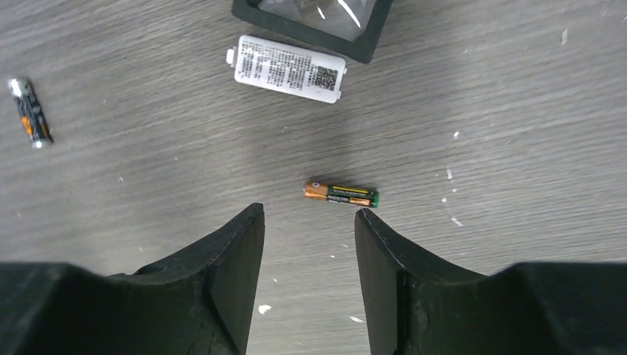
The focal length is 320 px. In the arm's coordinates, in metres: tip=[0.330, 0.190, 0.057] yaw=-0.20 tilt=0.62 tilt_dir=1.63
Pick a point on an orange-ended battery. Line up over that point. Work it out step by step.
Orange-ended battery: pixel (341, 194)
Going straight down, the gripper lands at: (321, 191)
Gap right in the image ≈ 0.012 m
Gap up in the image ≈ -0.002 m
Image right, in the arm's axes = (cos(yaw), sin(yaw)) = (cos(-0.20), sin(-0.20)) = (0.980, -0.199)
Image up, in the arm's axes = (-sin(yaw), cos(yaw)) = (0.199, 0.980)
Move = gap right * image right + gap up * image up = 0.012 * (0.980, -0.199) + (-0.002) * (0.199, 0.980) = (0.011, -0.004) m
New position = tip + move = (0.330, 0.190) + (0.011, -0.004) = (0.341, 0.186) m
Length of the move = sqrt(0.011^2 + (-0.004)^2) = 0.012 m
Lined up to begin with (within 0.02 m)? 0.012 < 0.02, so yes
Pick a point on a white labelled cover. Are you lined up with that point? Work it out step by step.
White labelled cover: pixel (287, 68)
Going straight down, the gripper lands at: (321, 191)
Gap right in the image ≈ -0.019 m
Gap up in the image ≈ 0.067 m
Image right, in the arm's axes = (cos(yaw), sin(yaw)) = (cos(-0.20), sin(-0.20)) = (0.980, -0.199)
Image up, in the arm's axes = (-sin(yaw), cos(yaw)) = (0.199, 0.980)
Move = gap right * image right + gap up * image up = -0.019 * (0.980, -0.199) + 0.067 * (0.199, 0.980) = (-0.005, 0.069) m
New position = tip + move = (0.330, 0.190) + (-0.005, 0.069) = (0.325, 0.259) m
Length of the move = sqrt((-0.005)^2 + 0.069^2) = 0.069 m
Lined up (within 0.02 m)? 0.069 >= 0.02, so no
